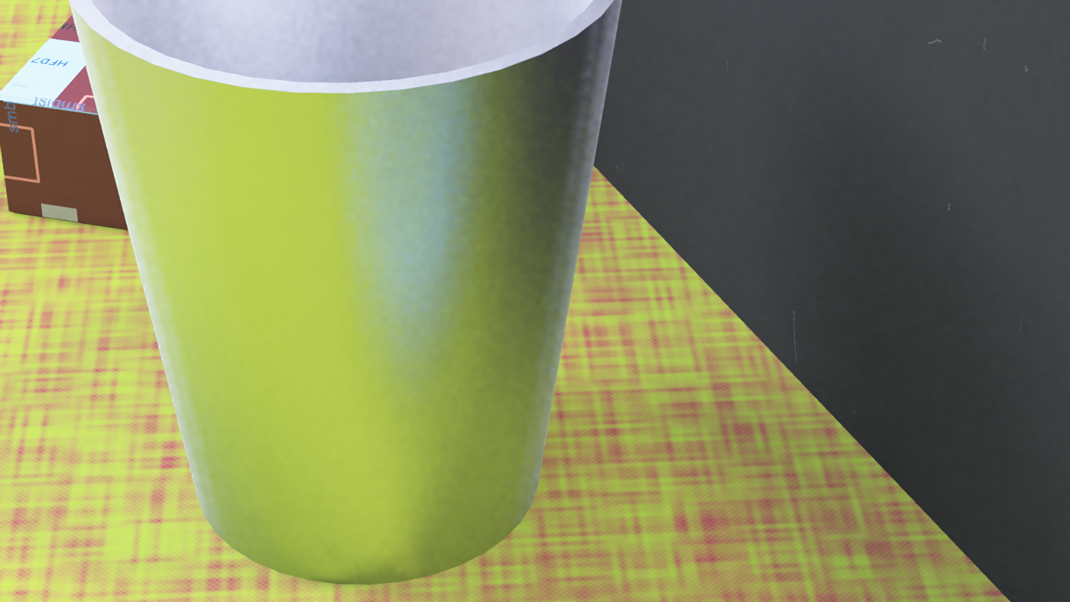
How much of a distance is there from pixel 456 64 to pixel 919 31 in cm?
8.4

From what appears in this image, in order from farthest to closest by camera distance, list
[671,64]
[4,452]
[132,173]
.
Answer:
1. [671,64]
2. [4,452]
3. [132,173]

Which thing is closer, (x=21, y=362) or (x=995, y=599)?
(x=995, y=599)

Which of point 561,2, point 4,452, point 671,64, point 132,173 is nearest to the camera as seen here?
point 132,173

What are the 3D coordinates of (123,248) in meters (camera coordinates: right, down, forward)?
(-0.085, -0.011, 0.507)

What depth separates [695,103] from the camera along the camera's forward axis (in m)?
0.483

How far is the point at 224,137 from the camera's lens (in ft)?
1.181

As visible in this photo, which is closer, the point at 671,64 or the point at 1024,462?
the point at 1024,462

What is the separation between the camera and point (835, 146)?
435 mm

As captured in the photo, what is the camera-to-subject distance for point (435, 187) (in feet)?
1.199

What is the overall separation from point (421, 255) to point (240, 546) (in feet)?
0.258

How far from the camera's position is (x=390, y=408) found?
1.288ft

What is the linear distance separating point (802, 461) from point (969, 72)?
0.091 metres

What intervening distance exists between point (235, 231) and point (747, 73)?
127 mm

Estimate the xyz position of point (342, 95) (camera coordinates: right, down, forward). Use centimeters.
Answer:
(-2.8, -2.9, 35.1)

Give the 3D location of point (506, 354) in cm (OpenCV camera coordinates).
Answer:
(-0.5, 0.9, 39.7)

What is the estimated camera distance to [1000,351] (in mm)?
400

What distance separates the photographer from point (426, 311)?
38.1 cm

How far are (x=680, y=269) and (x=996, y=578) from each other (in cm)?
11.1

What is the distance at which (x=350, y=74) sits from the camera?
43.9 cm

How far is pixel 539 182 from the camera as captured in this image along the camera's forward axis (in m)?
0.379

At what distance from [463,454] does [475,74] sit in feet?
0.252
